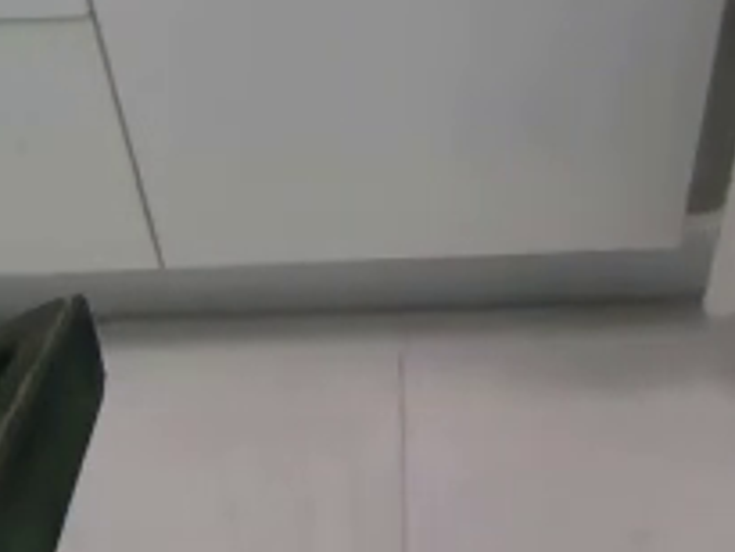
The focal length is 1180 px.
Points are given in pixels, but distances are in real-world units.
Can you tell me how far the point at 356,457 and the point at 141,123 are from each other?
0.924 feet

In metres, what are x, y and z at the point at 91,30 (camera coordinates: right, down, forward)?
(-0.164, -0.144, 0.713)

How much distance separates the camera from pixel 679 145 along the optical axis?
0.775 metres

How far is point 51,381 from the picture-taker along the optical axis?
0.113 m

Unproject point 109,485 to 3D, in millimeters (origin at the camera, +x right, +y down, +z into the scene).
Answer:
(-188, 153, 844)

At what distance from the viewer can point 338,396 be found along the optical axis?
89.2 cm

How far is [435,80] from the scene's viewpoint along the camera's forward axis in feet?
2.426

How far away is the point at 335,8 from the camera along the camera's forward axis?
2.308 feet

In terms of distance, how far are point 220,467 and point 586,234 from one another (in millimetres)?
316

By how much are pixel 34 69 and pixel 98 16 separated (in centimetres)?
5.8

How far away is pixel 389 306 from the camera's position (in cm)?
94.9

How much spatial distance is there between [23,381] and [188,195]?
0.702 m

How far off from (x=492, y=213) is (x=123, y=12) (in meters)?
0.277

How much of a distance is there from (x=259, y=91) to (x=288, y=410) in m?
0.260

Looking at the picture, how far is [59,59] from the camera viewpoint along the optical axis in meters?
0.727

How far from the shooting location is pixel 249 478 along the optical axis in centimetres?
84.2

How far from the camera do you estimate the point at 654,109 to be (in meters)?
0.757

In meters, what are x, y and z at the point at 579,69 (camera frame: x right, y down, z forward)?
(0.132, -0.129, 0.735)
